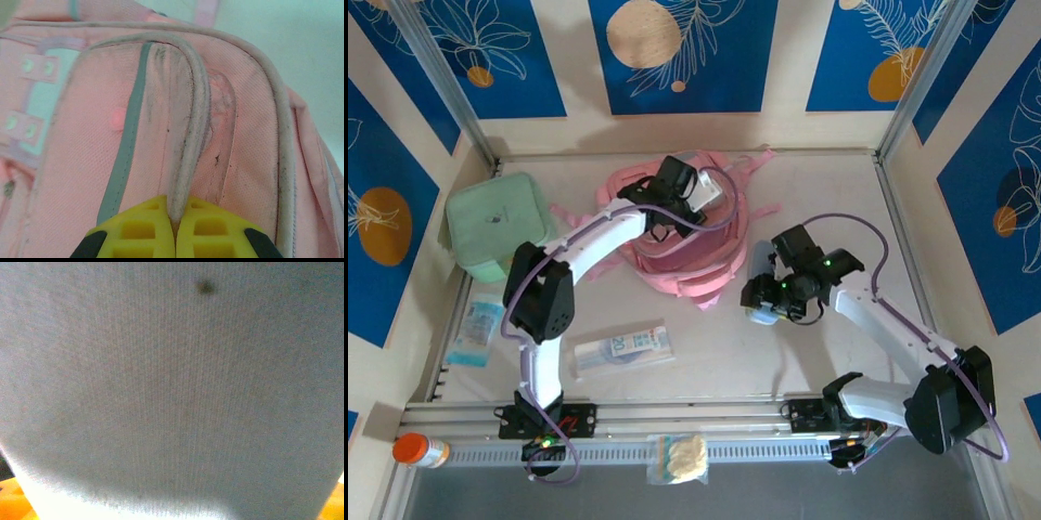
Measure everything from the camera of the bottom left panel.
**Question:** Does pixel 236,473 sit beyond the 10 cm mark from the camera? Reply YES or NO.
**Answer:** NO

